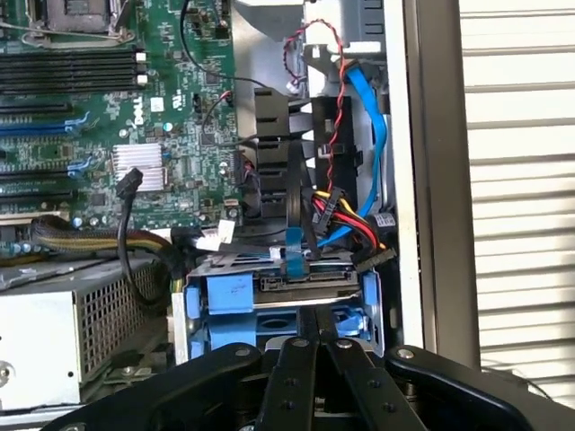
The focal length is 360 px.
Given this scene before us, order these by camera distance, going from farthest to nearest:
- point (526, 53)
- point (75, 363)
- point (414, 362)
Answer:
point (526, 53) > point (75, 363) > point (414, 362)

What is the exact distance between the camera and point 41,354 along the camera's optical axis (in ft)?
0.63

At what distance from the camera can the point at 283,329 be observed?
0.24 metres

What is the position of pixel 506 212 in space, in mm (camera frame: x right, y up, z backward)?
(238, 8, -382)

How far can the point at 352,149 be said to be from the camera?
10.42 inches

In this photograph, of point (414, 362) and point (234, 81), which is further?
point (234, 81)

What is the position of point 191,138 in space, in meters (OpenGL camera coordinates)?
(-0.093, 0.079, -0.343)

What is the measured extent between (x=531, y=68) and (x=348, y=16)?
0.24m

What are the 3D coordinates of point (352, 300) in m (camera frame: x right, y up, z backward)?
(0.045, -0.056, -0.243)

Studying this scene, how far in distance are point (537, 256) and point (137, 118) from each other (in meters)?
0.44

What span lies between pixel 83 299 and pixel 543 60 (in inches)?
18.85

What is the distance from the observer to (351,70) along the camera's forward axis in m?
0.22

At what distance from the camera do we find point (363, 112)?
26.9cm

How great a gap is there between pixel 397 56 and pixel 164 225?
0.824 ft

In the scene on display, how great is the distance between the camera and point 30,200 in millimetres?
328

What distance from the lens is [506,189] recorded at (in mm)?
381

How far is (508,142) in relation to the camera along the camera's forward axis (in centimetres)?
37.8

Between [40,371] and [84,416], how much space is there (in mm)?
155

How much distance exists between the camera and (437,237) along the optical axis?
0.20 meters

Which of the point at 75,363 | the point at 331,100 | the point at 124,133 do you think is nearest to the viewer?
the point at 75,363

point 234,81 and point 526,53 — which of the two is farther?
point 526,53

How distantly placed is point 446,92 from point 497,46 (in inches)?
9.76

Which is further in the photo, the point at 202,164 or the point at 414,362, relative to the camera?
the point at 202,164
